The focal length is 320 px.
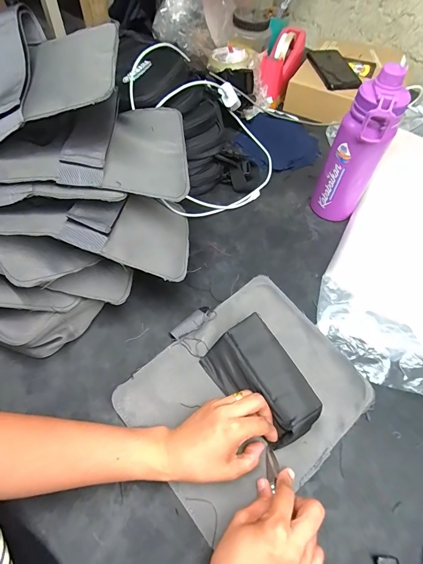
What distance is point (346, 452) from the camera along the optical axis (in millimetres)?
378

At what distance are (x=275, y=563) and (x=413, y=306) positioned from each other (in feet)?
1.23

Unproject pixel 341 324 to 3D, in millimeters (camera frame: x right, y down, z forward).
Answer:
(187, 61, 464)

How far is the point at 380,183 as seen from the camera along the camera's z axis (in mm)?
610

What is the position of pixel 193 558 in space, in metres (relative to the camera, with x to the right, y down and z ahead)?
(-0.018, 0.274, 0.320)

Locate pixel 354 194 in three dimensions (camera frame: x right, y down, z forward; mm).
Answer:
(244, -149, 551)

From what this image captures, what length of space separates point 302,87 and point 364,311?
1.758ft

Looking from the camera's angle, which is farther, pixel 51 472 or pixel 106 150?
pixel 106 150

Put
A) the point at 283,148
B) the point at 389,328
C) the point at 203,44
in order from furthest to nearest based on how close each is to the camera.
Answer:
the point at 203,44
the point at 283,148
the point at 389,328

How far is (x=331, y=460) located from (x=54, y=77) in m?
0.57

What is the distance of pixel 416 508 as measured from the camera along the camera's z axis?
352 mm

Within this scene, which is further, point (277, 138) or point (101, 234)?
point (277, 138)

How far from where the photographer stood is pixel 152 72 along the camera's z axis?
560 millimetres

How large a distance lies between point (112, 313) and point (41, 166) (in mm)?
208

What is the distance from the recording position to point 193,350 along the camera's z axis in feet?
1.37

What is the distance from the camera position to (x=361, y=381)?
1.381ft

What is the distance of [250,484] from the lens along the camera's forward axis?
350mm

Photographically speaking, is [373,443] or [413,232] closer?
[373,443]

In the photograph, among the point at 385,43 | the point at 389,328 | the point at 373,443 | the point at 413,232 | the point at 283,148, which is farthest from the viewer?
the point at 385,43

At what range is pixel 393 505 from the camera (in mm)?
353

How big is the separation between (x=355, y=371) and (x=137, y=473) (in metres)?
0.29

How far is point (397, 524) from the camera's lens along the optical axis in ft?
1.13

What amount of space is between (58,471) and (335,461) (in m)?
0.29
